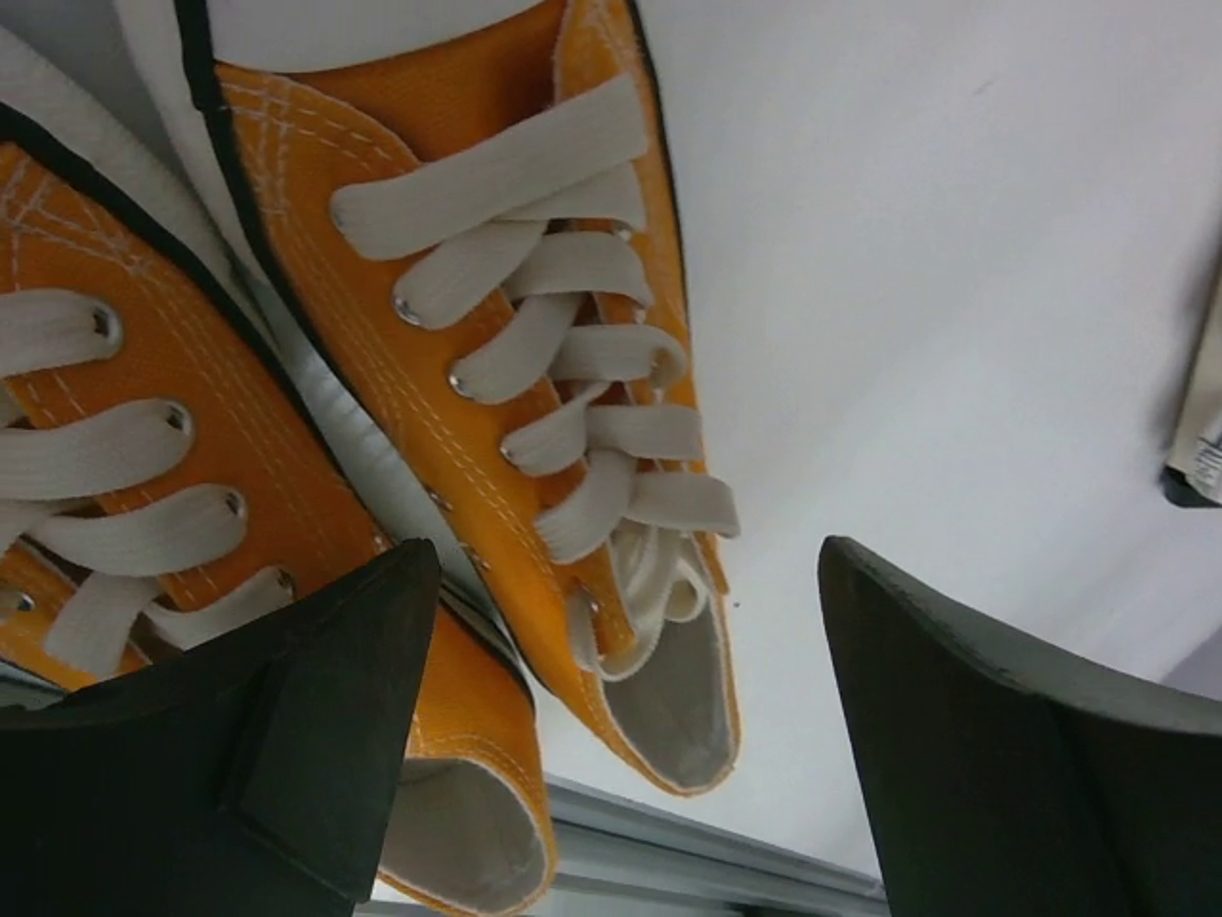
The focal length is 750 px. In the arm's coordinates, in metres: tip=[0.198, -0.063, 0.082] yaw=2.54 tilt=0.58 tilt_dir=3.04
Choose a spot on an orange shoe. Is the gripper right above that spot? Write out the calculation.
Orange shoe: pixel (176, 497)
Spot straight below the gripper: (625, 555)
Error right in the picture ≈ -0.071 m
Error up in the picture ≈ 0.033 m
Picture right, in the arm's axes = (cos(yaw), sin(yaw)) = (cos(2.54), sin(2.54)) = (-0.824, 0.566)
Picture up, in the arm's axes = (-sin(yaw), cos(yaw)) = (-0.566, -0.824)
Move = error right * picture right + error up * picture up = -0.071 * (-0.824, 0.566) + 0.033 * (-0.566, -0.824) = (0.040, -0.067) m
New position = tip + move = (0.198, -0.063) + (0.040, -0.067) = (0.238, -0.130) m
Distance to move = sqrt(0.040^2 + (-0.067)^2) = 0.078 m
Lined up (within 0.02 m)? 0.078 >= 0.02, so no
